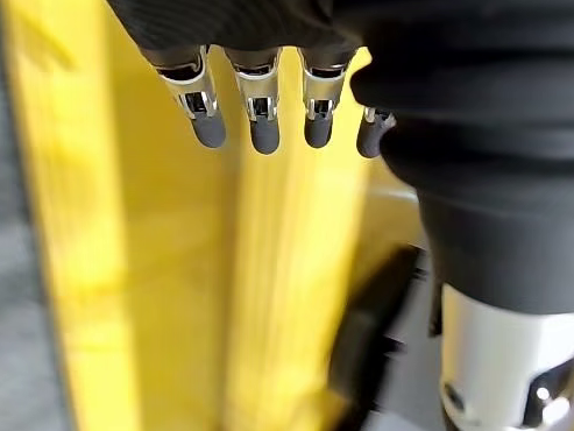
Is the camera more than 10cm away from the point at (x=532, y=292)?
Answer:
no
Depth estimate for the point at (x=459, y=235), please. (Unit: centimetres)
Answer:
approximately 6.3cm
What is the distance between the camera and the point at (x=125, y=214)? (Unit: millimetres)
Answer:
approximately 583mm
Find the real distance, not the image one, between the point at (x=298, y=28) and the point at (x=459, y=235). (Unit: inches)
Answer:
approximately 2.3in
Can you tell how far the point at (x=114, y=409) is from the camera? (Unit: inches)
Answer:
approximately 26.7in
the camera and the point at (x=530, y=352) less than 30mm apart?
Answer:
no
